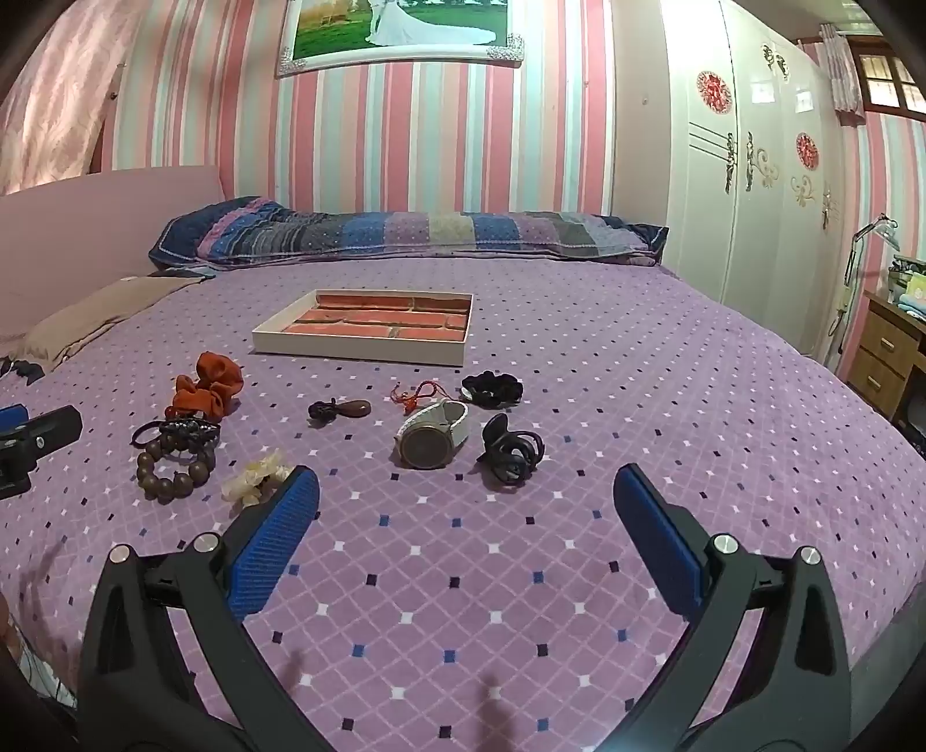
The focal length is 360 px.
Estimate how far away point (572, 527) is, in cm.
23.4
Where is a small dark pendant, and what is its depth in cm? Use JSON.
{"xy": [339, 409], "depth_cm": 35.8}
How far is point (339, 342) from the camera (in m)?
0.477
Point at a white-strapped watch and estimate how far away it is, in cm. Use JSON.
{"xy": [432, 437], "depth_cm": 29.1}
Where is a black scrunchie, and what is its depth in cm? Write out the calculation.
Position in the image: (492, 388)
Edge pixels: (462, 390), (522, 390)
Size in the image = 522 - 462 = 60 px
Actual size: about 6.9 cm
Distance from the camera = focal length * actual size / size in the image = 360 * 6.9 / 60 = 41.4 cm
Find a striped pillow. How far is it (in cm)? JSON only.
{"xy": [405, 235], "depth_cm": 121.1}
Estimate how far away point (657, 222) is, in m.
1.300
